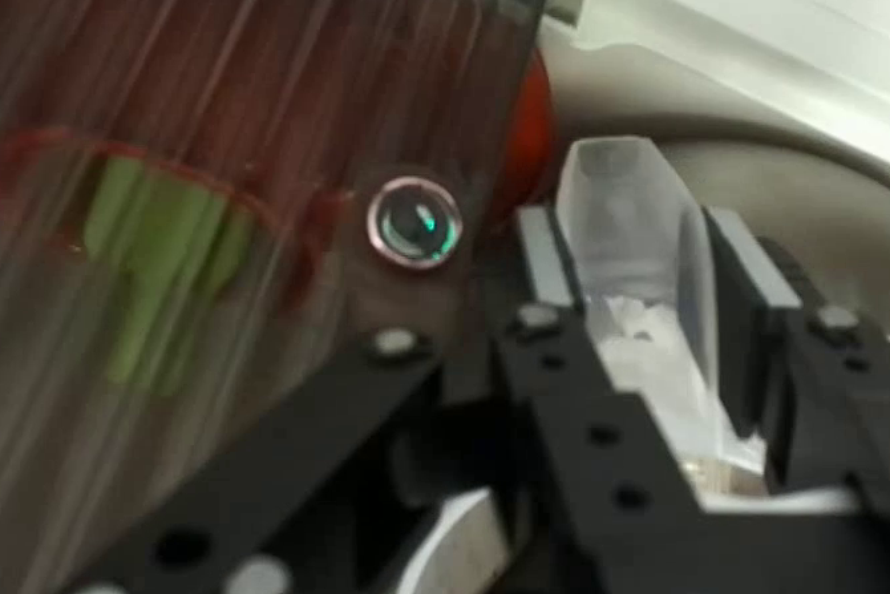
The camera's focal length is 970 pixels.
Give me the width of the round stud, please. 0.015 m.
